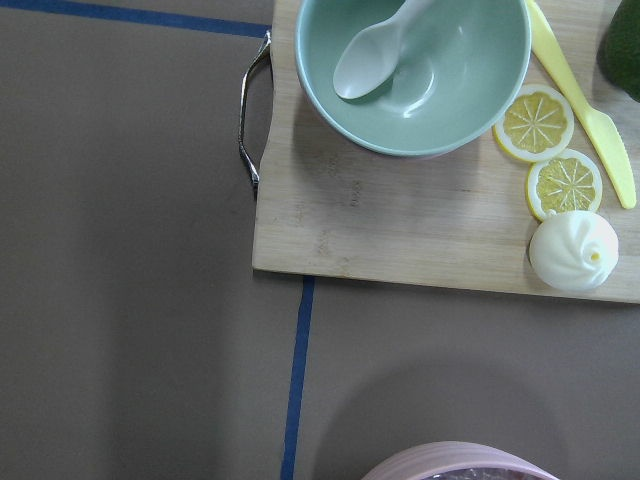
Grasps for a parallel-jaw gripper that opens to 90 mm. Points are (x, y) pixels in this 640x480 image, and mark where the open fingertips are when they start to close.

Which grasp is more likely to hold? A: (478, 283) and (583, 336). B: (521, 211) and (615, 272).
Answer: B

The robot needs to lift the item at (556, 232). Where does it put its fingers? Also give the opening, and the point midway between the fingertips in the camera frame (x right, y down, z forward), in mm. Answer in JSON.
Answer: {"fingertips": [[558, 302], [570, 196]], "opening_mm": 79, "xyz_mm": [179, 8, 340]}

